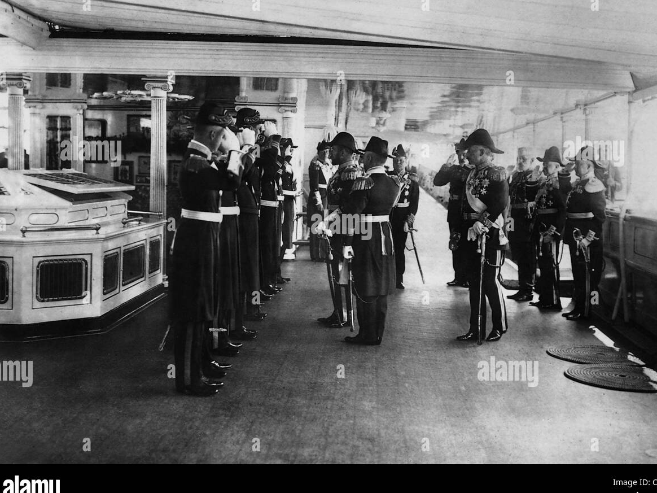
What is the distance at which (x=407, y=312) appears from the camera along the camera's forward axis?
656 centimetres

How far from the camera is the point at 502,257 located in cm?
554

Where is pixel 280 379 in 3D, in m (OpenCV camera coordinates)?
(-0.31, 0.88, 4.27)

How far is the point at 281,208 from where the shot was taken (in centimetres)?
757

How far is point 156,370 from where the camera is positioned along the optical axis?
4370 mm

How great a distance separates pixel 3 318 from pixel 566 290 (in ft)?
20.3

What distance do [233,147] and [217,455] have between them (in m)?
1.74

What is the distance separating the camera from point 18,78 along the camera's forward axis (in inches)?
270

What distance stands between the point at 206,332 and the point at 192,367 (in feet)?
0.97

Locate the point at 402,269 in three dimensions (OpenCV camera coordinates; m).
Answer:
(0.90, 0.28, 7.86)

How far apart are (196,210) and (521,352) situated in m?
2.88

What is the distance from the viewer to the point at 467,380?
4377mm

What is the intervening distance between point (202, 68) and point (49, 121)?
5.90 meters

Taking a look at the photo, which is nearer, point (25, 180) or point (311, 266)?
point (25, 180)

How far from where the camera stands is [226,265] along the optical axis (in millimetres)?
4162

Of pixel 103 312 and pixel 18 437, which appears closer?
pixel 18 437

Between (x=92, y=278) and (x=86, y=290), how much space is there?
0.11 m

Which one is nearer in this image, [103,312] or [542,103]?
[103,312]

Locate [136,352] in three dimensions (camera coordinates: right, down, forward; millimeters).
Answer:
(-1407, 780, 4766)

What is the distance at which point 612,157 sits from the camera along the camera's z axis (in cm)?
906

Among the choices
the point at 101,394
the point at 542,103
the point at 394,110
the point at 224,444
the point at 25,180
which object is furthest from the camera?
the point at 394,110

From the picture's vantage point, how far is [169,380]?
417 centimetres

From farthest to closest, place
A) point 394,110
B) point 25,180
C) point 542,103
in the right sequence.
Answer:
point 394,110 → point 542,103 → point 25,180
